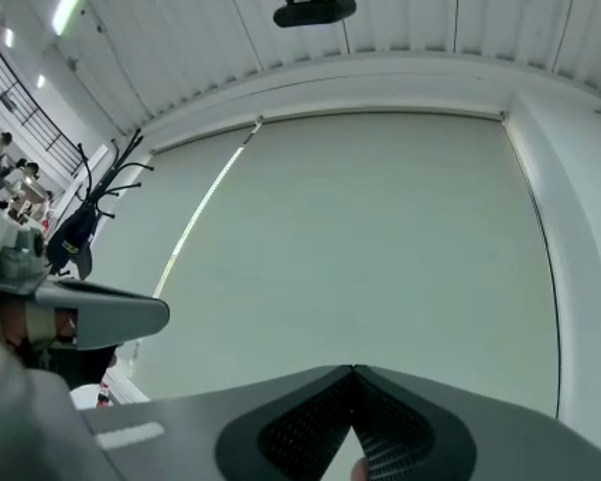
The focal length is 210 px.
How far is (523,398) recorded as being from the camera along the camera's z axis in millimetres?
289

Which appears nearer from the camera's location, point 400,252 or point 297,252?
point 400,252

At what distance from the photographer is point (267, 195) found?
1.10 meters

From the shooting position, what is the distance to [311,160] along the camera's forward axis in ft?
3.72

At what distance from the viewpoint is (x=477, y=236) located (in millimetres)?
593

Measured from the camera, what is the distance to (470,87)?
2.770ft

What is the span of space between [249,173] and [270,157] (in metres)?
0.16

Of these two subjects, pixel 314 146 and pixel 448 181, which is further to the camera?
pixel 314 146

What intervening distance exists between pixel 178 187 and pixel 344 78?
54.08 inches

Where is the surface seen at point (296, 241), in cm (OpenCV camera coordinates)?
(-1.8, 0.2, 87.7)

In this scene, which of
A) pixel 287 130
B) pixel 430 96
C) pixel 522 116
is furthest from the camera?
pixel 287 130

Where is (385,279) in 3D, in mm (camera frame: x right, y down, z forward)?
(277, 127, 654)

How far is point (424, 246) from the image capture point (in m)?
0.66

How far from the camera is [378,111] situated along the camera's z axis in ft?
3.95

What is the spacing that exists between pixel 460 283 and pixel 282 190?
2.923 ft

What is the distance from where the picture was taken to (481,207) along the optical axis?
64.2cm

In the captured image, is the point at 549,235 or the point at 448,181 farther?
the point at 448,181

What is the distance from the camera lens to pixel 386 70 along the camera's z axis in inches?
40.50

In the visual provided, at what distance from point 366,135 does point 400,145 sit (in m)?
0.22

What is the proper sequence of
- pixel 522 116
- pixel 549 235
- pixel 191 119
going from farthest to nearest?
pixel 191 119, pixel 522 116, pixel 549 235

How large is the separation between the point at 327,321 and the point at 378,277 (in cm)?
22.4

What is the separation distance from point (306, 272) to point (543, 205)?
3.296 feet

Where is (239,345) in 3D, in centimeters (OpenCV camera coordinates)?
(-23.4, 37.4, 73.2)
